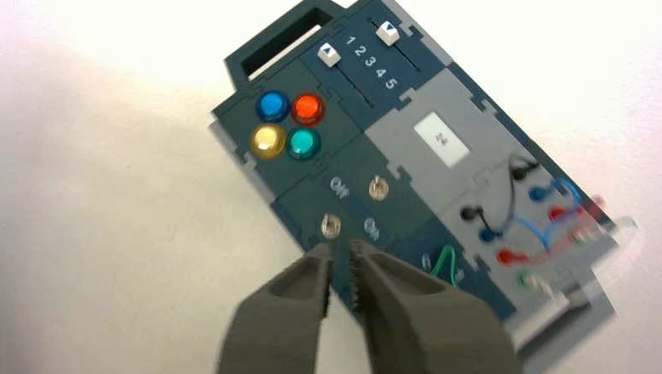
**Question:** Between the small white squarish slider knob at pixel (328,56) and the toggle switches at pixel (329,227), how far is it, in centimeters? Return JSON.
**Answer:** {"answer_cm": 16.2}

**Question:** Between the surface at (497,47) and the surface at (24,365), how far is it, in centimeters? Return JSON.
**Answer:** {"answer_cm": 66.4}

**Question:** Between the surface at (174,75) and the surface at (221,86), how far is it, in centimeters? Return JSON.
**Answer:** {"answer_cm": 6.5}

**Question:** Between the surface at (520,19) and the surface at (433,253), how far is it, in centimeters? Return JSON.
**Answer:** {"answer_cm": 32.4}

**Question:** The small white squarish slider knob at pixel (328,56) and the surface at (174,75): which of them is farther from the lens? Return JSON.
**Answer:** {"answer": "surface at (174,75)"}

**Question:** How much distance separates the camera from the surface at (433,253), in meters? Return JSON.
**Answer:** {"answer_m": 0.310}

